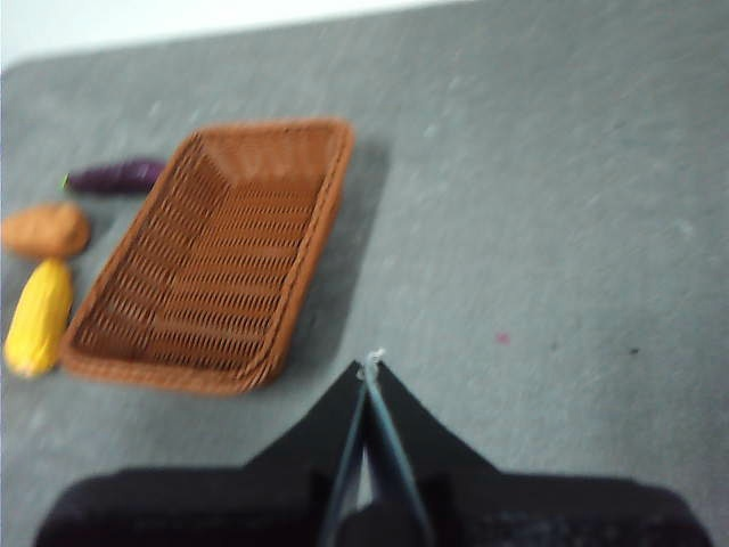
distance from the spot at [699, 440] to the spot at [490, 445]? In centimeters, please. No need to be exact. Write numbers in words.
thirteen centimetres
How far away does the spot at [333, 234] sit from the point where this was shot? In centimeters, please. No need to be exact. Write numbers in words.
forty-nine centimetres
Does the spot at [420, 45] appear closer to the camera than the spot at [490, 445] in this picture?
no
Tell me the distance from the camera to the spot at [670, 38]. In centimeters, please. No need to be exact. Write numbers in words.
fifty-four centimetres
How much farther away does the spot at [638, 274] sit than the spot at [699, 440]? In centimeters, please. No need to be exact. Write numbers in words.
seven centimetres
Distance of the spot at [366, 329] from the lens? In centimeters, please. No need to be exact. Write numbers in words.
forty-two centimetres
